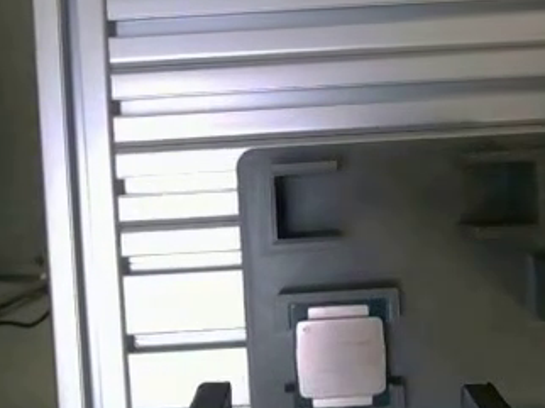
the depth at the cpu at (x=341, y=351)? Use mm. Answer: Roughly 310 mm.
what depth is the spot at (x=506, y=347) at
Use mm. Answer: Roughly 323 mm.
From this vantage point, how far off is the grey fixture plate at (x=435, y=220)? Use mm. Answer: Roughly 321 mm.
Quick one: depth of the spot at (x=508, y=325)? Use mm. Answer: Roughly 322 mm.
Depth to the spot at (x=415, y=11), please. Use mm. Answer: Roughly 325 mm.
